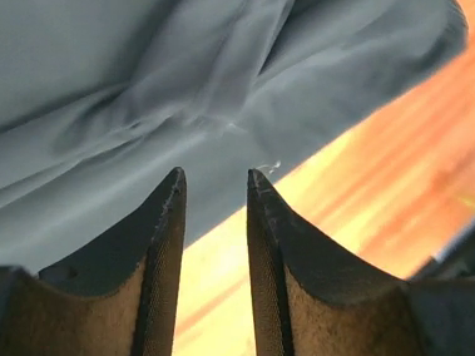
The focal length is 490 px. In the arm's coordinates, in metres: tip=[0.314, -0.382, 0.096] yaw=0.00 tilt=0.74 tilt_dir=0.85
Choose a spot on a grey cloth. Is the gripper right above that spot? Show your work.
Grey cloth: pixel (30, 43)
Spot straight below the gripper: (131, 120)
Offset right in the image ≈ -0.035 m
Offset up in the image ≈ 0.035 m
Image right, in the arm's axes = (cos(yaw), sin(yaw)) = (cos(0.00), sin(0.00)) = (1.000, 0.000)
Image up, in the arm's axes = (-sin(yaw), cos(yaw)) = (0.000, 1.000)
Move = offset right × image right + offset up × image up = -0.035 × (1.000, 0.000) + 0.035 × (0.000, 1.000) = (-0.035, 0.035) m
Goal = tip + move = (0.314, -0.382) + (-0.035, 0.035) = (0.279, -0.347) m
Length of the move = √((-0.035)² + 0.035²) = 0.049 m
Lined up (within 0.02 m)? 0.049 ≥ 0.02, so no
